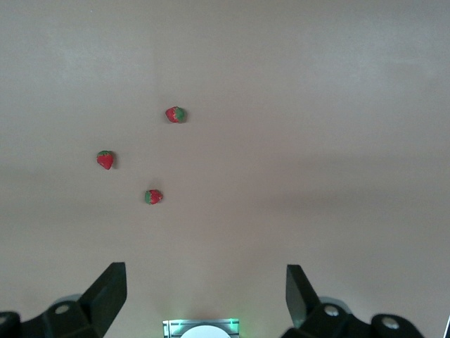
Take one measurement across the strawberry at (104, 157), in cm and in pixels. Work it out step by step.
Physical size ≈ 3.5 cm
Edge pixels: (98, 153), (112, 164)
Apparent size = √((112 - 98)² + (164 - 153)²) = 18 px
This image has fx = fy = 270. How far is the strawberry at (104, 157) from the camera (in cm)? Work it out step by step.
Depth = focal length · physical size / apparent size = 270 · 3.5 / 18 = 52.5 cm
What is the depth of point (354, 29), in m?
0.529
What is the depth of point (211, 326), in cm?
69.7
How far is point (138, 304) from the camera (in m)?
0.676
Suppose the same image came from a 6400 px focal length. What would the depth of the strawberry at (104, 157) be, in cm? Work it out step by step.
Depth = focal length · physical size / apparent size = 6400 · 3.5 / 18 = 1244.4 cm
